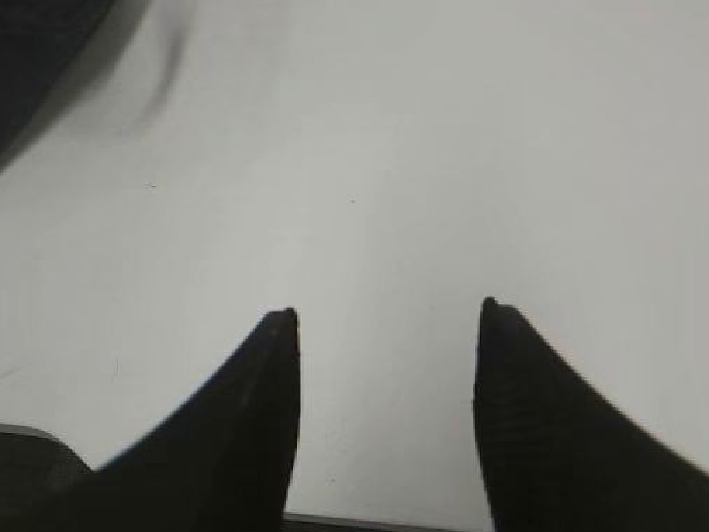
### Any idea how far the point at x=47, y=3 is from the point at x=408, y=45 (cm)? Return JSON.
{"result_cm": 22.0}

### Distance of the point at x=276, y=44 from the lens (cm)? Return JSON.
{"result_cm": 46.0}

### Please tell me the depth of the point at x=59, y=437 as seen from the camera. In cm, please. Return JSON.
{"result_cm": 33.3}

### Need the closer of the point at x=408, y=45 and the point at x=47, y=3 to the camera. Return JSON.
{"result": "point at x=47, y=3"}

